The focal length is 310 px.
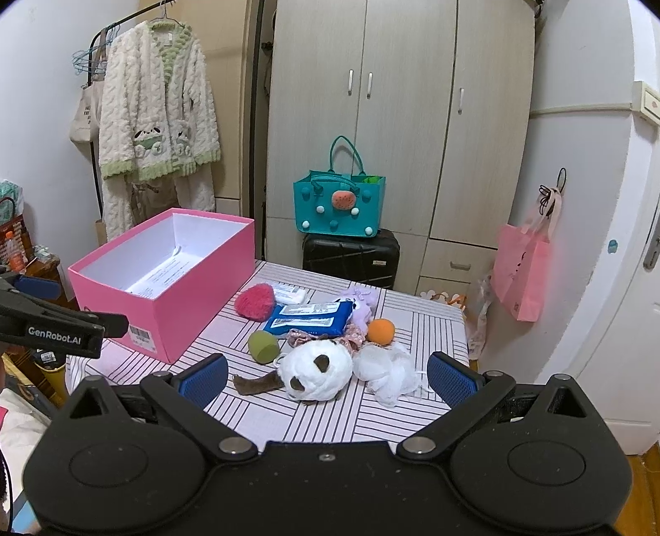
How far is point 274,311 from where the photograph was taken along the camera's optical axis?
0.473m

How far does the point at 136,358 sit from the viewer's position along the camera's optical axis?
1.169ft

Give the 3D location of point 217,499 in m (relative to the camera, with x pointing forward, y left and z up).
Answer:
(0.043, 0.021, -0.042)

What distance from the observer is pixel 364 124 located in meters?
1.073

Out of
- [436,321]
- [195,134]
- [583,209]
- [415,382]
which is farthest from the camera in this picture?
[195,134]

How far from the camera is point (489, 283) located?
119.0cm

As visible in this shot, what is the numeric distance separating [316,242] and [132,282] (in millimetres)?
679

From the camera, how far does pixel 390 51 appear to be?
0.928 metres

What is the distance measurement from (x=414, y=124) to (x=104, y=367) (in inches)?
45.85

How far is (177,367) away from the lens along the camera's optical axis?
1.175 ft

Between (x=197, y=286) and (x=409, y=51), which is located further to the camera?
(x=409, y=51)

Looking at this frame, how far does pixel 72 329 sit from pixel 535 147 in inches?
53.85

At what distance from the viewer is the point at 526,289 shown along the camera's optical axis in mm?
791

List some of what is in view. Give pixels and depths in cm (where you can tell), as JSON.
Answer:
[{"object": "orange ball", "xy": [380, 331], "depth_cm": 42.9}, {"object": "purple plush", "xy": [360, 303], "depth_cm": 46.8}, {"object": "green sponge", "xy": [263, 346], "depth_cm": 37.8}, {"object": "red fluffy heart", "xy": [255, 302], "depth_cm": 45.5}, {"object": "white mesh puff", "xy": [390, 370]}, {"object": "open pink box", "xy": [194, 314], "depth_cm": 39.8}]

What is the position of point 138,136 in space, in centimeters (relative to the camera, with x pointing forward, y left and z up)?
(85.6, 65.5, 46.6)

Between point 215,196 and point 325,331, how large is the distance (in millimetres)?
1218

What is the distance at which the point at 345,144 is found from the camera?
111.2 centimetres

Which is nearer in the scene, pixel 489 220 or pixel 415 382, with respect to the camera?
pixel 415 382
